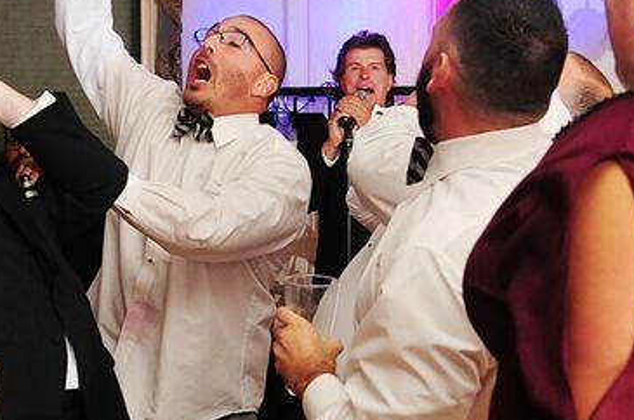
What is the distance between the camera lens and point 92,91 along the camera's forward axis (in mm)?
3812

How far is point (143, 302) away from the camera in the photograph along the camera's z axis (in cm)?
340

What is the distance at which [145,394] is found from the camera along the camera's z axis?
10.9ft

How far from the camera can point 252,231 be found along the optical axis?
10.6 ft

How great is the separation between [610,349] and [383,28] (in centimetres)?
662

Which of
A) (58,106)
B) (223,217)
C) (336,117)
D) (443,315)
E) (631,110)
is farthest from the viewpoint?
(336,117)

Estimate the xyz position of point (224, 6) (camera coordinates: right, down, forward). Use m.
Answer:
(-0.53, -1.16, 7.61)

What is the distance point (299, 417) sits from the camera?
615 cm

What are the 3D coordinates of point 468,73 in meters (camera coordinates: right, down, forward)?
(0.24, -0.22, 2.16)

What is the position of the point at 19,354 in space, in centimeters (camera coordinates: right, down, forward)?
(-51, 25, 226)

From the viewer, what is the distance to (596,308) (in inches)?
44.3

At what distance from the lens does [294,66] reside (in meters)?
7.63

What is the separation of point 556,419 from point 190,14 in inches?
260

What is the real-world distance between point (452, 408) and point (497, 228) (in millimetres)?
714

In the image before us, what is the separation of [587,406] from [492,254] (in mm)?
243

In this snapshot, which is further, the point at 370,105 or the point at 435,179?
the point at 370,105

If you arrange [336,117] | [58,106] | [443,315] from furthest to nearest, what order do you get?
[336,117], [58,106], [443,315]

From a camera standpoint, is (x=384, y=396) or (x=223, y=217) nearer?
(x=384, y=396)

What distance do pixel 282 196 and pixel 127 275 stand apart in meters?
0.47

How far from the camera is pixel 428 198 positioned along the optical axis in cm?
217

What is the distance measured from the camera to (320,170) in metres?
6.08

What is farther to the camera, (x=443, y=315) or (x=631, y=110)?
(x=443, y=315)

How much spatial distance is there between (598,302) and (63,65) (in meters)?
6.54
